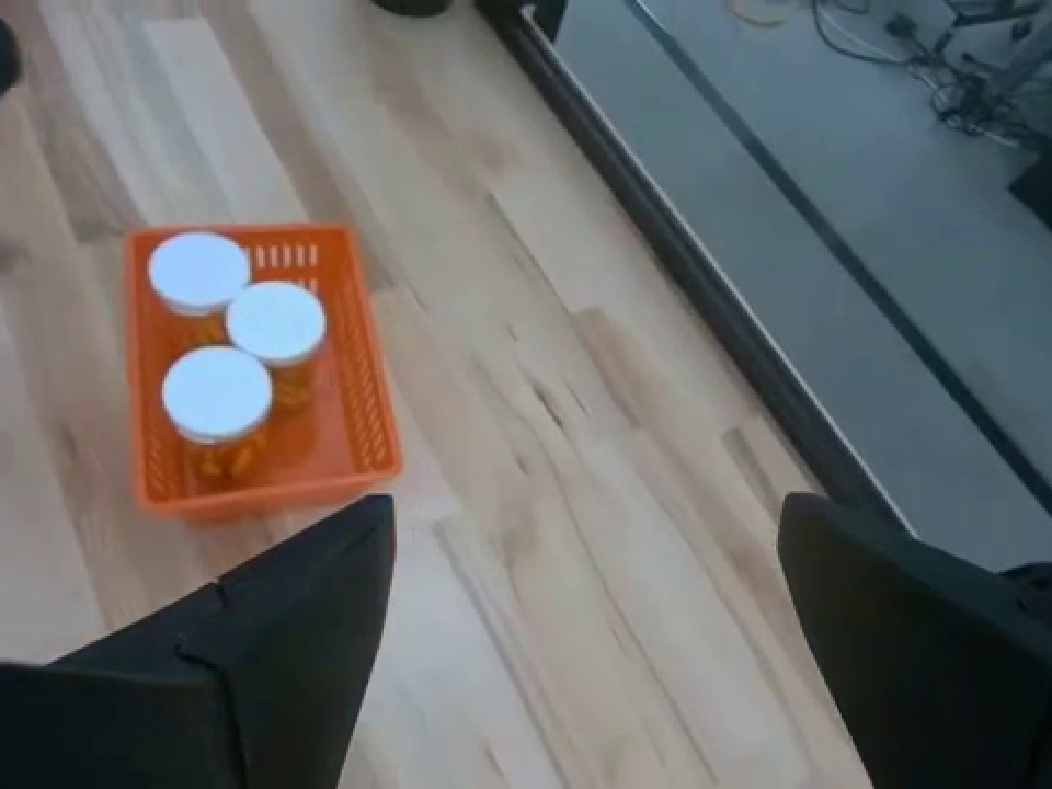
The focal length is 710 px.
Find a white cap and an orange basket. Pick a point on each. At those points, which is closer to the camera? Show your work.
White cap: pixel (215, 393), depth ≈ 31.1 cm
Orange basket: pixel (336, 456), depth ≈ 38.2 cm
Compare the depths: 31.1 < 38.2
Closer: white cap
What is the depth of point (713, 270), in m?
0.516
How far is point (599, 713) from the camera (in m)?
0.356
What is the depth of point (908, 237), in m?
2.133
